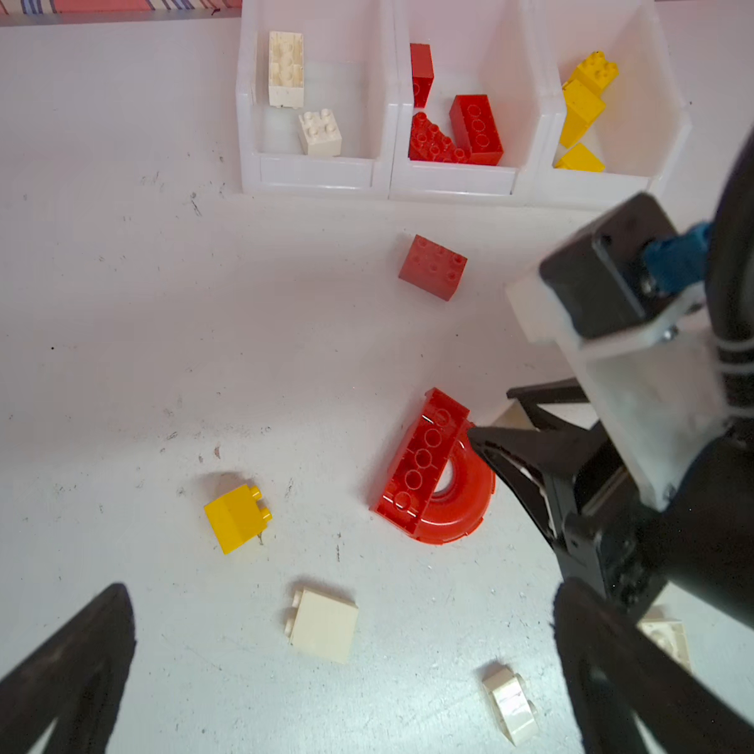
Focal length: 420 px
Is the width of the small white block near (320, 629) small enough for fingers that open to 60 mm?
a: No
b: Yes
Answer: b
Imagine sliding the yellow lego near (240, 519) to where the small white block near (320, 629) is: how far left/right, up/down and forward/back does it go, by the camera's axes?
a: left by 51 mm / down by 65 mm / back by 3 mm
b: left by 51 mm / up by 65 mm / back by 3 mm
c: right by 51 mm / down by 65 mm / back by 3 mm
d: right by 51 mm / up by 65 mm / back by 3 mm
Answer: c
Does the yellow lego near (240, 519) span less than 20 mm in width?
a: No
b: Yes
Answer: a
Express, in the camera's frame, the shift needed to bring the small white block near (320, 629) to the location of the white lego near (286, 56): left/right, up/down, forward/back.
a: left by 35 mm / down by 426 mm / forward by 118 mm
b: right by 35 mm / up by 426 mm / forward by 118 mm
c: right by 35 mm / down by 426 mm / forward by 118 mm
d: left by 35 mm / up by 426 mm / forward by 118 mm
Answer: d
